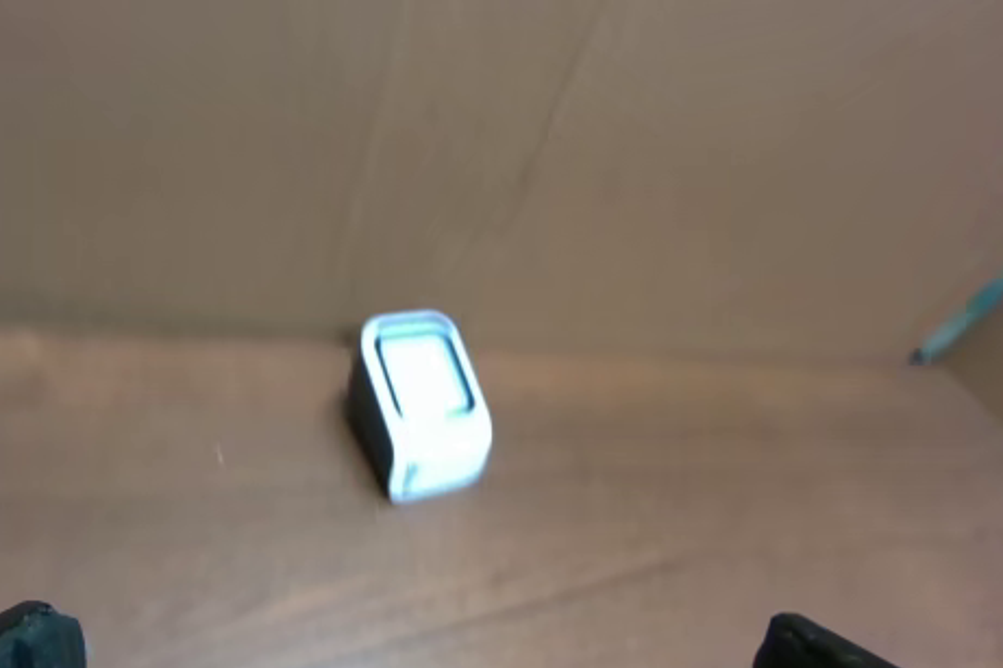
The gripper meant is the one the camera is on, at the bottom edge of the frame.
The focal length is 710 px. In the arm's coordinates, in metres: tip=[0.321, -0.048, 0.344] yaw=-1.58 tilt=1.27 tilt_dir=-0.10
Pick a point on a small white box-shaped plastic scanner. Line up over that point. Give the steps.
Small white box-shaped plastic scanner: at (416, 403)
Spot straight below the gripper: below the picture
Offset right in the picture ≈ 0.087 m
Offset up in the picture ≈ 0.339 m
Picture right, in the arm's axes = (cos(yaw), sin(yaw)) = (cos(-1.58), sin(-1.58)) = (-0.009, -1.000)
Picture up, in the arm's axes = (-sin(yaw), cos(yaw)) = (1.000, -0.009)
Move = offset right × picture right + offset up × picture up = 0.087 × (-0.009, -1.000) + 0.339 × (1.000, -0.009) = (0.338, -0.090) m
Goal = tip + move = (0.321, -0.048) + (0.338, -0.090) = (0.659, -0.138) m
Length of the move = √(0.338² + (-0.090)²) = 0.350 m
Lined up before moving (within 0.02 m)? 0.350 ≥ 0.02, so no
